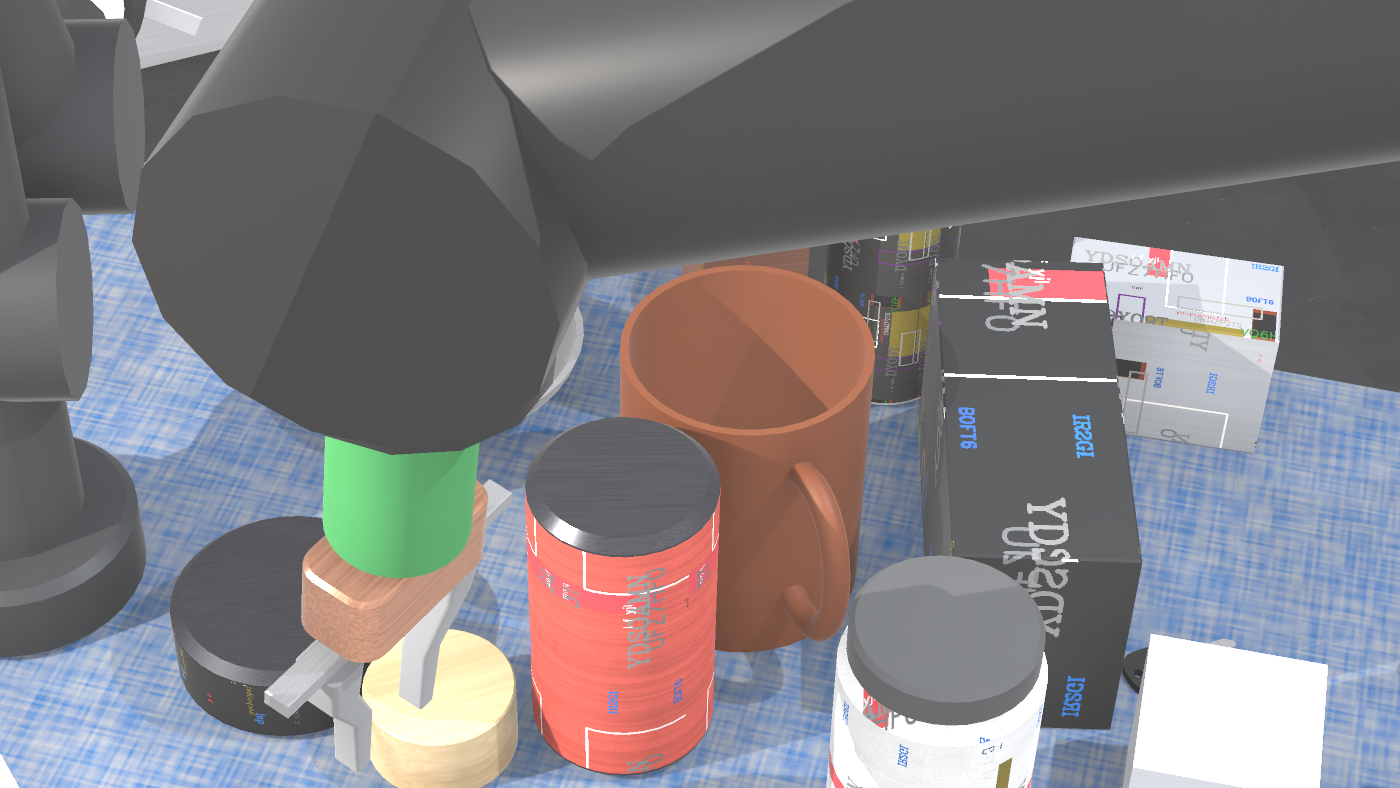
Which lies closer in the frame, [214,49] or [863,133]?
[863,133]

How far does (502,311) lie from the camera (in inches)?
23.11

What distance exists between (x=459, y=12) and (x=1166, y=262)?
54.7cm

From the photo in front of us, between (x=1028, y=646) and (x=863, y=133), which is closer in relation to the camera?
(x=863, y=133)

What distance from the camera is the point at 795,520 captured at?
960 millimetres

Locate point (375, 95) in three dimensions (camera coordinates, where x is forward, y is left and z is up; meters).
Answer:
(0.563, 0.069, 0.063)

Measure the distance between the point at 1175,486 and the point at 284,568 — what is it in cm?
35.7

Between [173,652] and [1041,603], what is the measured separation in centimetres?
32.4

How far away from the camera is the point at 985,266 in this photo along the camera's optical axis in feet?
3.380

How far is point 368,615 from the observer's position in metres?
0.720

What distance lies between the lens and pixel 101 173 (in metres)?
0.948

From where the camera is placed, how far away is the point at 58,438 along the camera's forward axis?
966 millimetres

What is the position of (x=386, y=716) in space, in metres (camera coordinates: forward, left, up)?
(0.938, 0.110, -0.114)

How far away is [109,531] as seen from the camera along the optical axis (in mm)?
994

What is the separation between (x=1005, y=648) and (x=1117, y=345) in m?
0.252

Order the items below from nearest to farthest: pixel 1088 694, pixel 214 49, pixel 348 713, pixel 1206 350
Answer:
pixel 348 713
pixel 1088 694
pixel 1206 350
pixel 214 49

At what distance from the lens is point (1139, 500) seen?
1.066 meters
